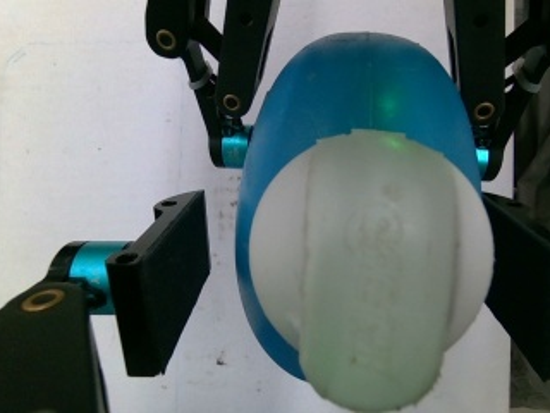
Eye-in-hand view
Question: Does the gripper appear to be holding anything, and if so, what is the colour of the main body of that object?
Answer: Possibly a blue object; firm contact is unclear.

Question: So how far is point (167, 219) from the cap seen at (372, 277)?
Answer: 8.5 cm

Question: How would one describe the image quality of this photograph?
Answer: Slightly soft and somewhat grainy.

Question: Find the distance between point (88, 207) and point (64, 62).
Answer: 14.0 cm

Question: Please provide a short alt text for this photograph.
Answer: A blue, rounded container with a white and pale green top sits between the black fingers of a robotic gripper.

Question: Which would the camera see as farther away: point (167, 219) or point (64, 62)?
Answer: Point (64, 62)

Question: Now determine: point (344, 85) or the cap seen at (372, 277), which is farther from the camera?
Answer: Point (344, 85)

